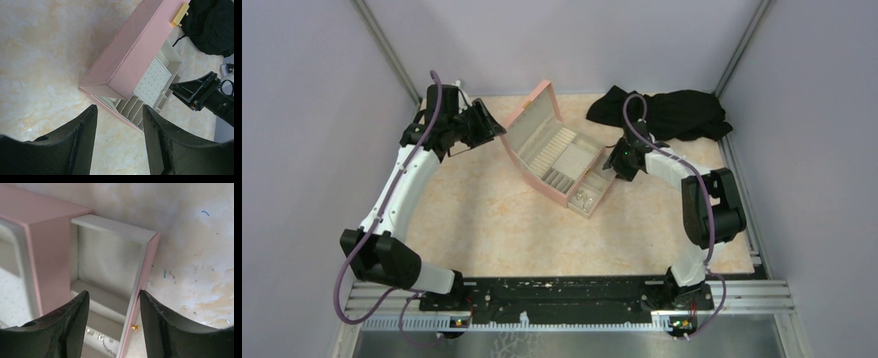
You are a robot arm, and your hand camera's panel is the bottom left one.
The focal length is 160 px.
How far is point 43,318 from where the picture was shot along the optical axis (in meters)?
0.083

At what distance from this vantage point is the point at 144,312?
124 millimetres

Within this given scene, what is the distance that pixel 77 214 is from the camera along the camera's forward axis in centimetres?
14.7

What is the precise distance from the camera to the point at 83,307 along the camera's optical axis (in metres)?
0.118

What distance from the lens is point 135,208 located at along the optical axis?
144mm

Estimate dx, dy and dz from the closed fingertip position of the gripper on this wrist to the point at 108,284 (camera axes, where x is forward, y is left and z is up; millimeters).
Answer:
(51, 9, 4)

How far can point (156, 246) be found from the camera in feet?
0.487

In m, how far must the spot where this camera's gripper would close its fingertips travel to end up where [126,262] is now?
0.042

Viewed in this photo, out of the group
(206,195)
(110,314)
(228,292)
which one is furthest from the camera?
(110,314)

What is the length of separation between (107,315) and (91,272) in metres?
0.063

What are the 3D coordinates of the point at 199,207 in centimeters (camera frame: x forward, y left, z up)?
(12.2, -6.5, 4.9)

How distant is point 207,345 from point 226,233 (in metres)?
0.110

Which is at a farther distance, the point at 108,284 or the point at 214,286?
the point at 108,284

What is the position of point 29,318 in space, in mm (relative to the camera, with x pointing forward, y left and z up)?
(145, 80, -45)

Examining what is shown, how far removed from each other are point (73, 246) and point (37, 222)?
0.236 feet

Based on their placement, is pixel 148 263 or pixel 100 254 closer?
pixel 148 263

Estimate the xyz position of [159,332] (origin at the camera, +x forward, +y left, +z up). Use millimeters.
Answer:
(82, -22, -33)

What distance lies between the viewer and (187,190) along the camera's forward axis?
0.397 ft

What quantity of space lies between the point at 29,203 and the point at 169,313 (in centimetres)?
15.1

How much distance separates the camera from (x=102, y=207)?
15.8 centimetres

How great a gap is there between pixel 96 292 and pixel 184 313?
107mm

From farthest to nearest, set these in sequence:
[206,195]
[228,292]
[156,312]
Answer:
[228,292]
[206,195]
[156,312]

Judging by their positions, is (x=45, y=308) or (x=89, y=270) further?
(x=89, y=270)

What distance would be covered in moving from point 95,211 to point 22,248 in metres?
0.084

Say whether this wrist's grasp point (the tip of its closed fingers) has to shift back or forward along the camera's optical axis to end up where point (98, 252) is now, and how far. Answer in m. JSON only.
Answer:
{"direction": "forward", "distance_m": 0.036}

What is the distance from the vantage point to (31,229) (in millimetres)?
106

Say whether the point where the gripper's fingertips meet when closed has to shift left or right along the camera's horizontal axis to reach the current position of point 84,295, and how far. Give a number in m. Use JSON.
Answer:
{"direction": "left", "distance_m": 0.024}
